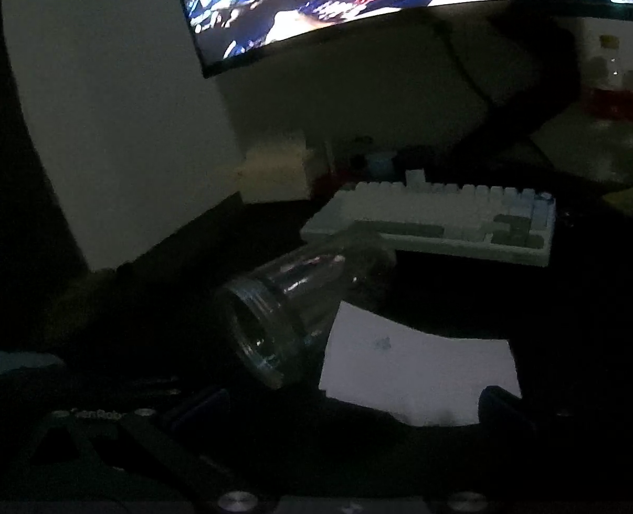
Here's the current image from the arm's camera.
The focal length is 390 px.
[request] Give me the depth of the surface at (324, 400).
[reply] ~27.7 cm
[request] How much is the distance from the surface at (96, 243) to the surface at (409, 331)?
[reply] ~123.2 cm
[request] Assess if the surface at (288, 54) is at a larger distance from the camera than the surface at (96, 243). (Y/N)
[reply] N
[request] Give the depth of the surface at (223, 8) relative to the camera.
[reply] ~42.9 cm
